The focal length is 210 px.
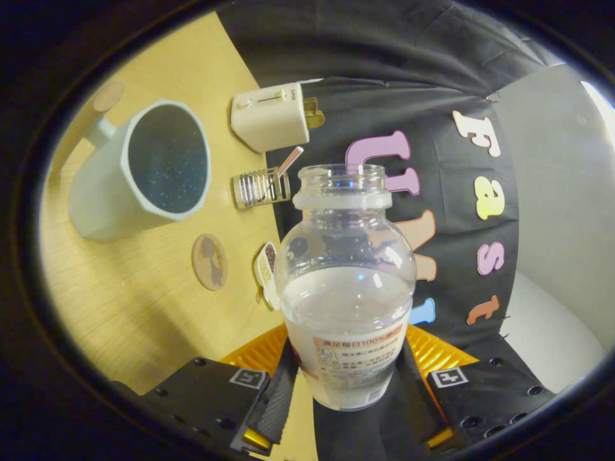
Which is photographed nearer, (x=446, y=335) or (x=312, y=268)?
(x=312, y=268)

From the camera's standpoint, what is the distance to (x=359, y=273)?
0.255ft

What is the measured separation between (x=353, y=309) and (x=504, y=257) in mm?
1333

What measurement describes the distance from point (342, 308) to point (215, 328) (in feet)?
0.744

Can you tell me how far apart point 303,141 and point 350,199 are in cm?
52.8

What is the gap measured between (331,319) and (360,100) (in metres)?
1.039

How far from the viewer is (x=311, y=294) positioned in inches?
3.25

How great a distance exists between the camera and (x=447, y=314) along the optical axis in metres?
0.811

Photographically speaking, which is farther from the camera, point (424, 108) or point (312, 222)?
point (424, 108)

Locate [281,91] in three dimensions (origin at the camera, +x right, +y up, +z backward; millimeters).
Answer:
(-74, 328, -344)

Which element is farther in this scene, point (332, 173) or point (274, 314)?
point (274, 314)

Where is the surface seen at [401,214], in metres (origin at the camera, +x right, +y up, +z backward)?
(0.381, 0.080, -0.792)

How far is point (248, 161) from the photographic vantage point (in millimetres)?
483

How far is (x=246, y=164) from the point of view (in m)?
0.469

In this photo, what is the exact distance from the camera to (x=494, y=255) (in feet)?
2.640

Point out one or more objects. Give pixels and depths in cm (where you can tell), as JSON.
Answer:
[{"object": "pale mug", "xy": [142, 169]}, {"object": "cream toaster", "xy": [273, 115], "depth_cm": 36.4}, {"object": "clear plastic bottle", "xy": [346, 282]}, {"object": "wooden table", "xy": [129, 307]}, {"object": "small glass holder", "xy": [261, 187]}, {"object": "round brown coaster", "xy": [210, 261], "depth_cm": 26.3}]

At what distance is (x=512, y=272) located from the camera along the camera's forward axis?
2.693 ft

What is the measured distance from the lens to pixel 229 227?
348 mm
